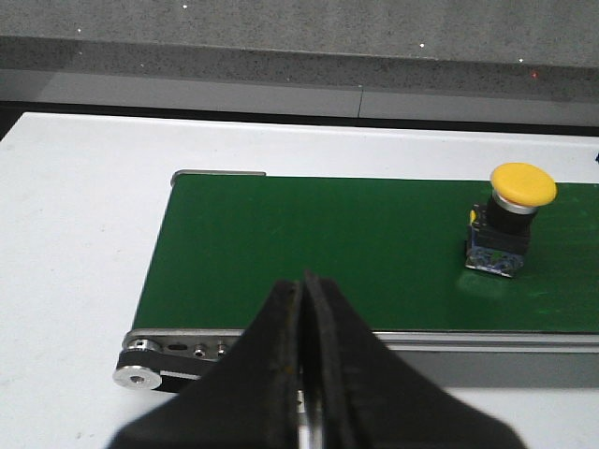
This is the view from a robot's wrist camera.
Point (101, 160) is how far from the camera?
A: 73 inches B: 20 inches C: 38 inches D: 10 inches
B

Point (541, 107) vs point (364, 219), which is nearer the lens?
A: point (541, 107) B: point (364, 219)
B

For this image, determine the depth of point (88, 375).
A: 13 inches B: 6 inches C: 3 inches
A

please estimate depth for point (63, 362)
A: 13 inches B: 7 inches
A

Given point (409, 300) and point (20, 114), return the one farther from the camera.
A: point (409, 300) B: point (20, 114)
B

